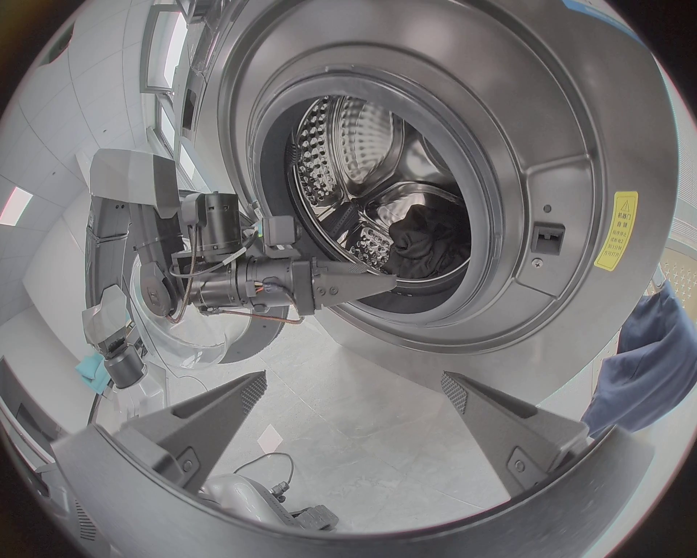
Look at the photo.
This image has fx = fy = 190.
So how far away from us is the black garment at (424, 240) in this picture? Roughly is fine. Tell me briefly. Answer: That's 38 cm.
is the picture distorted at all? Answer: yes, it has a strong wide-angle fisheye look with dark corners.
how far away is the spot at pixel (515, 341) from the black garment at (424, 240)
Roughly is fine. Tell me briefly. Answer: Roughly 27 cm in a straight line.
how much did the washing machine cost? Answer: can't tell from the photo
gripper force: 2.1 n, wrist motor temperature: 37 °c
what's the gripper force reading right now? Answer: 2.1 n
Camera-to-spot at pixel (284, 246) range? Roughly is fine. Tell me briefly. Answer: Its depth is about 19 cm.
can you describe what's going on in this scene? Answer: a robot arm with a black gripper is reaching toward the open drum of a grey front-loading washer, which has dark fabric inside. the camera's own gripper jaws show at the bottom, and some blue fabric hangs off to the right. the floor is pale and the room looks bright.
